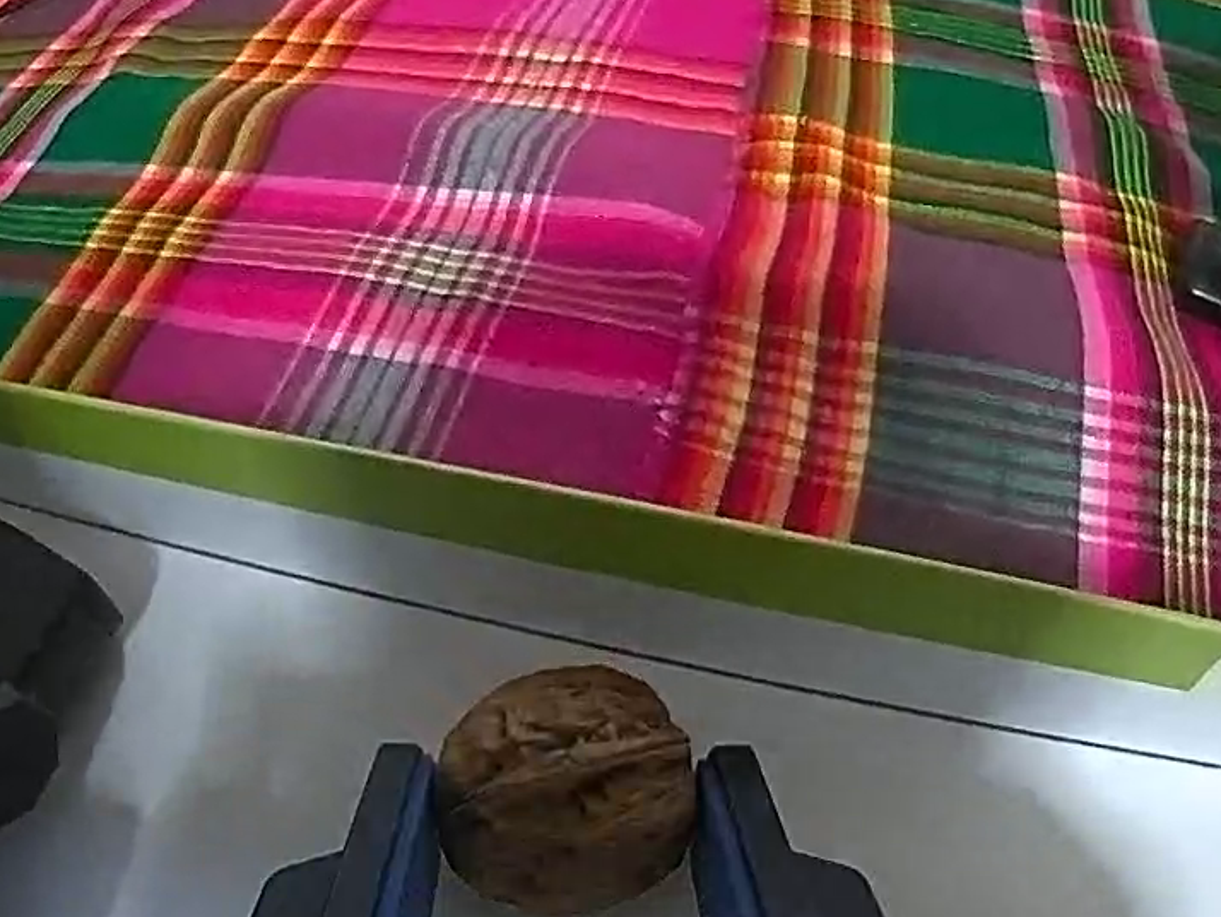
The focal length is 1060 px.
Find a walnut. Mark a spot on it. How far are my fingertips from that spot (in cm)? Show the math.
Where the fingertips would meet: pixel (563, 803), depth ≈ 12.9 cm
Walnut: pixel (565, 782), depth ≈ 11.0 cm
Ahead = object depth - fingertip depth = 11.0 - 12.9 = -1.9 cm
Right of the fingertips ≈ 0.0 cm
Down from the fingertips ≈ -0.8 cm
Distance = sqrt(ahead^2 + right^2 + down^2) = sqrt((-1.9)^2 + 0.0^2 + (-0.8)^2) = 2.1 cm
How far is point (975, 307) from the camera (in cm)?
17.5
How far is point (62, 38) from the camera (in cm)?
26.2
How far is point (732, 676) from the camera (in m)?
0.14
